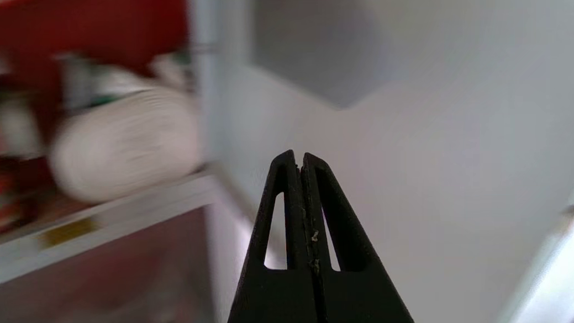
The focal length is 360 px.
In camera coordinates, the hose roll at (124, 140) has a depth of 67.4 centimeters.
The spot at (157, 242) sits 77.0 centimeters from the camera.
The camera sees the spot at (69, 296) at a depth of 68.5 centimeters.
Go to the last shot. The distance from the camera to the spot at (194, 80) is 74.6 centimeters.
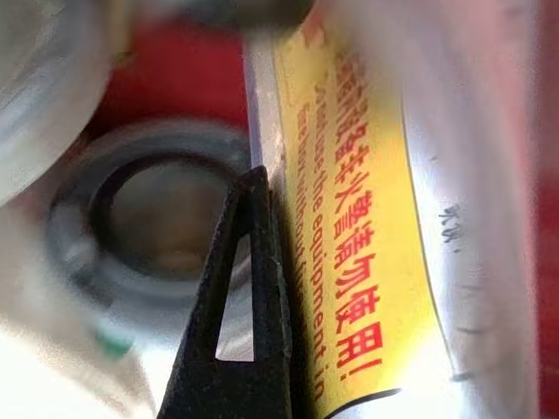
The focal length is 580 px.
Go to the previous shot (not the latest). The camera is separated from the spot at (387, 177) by 36.6 centimeters.
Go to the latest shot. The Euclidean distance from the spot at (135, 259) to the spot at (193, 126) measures 7.7 centimeters.
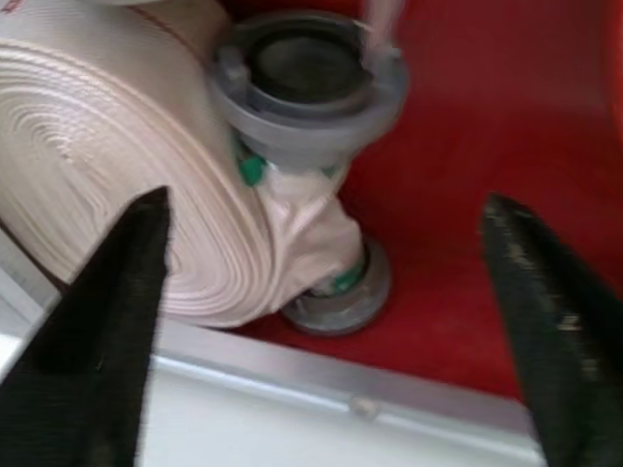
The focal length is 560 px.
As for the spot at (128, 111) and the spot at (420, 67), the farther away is the spot at (420, 67).
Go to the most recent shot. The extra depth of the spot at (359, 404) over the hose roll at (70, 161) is 9.6 centimeters.
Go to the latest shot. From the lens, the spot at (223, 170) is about 32.3 centimeters away.
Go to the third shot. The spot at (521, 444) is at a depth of 39.8 centimeters.
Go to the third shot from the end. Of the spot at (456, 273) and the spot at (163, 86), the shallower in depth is the spot at (456, 273).
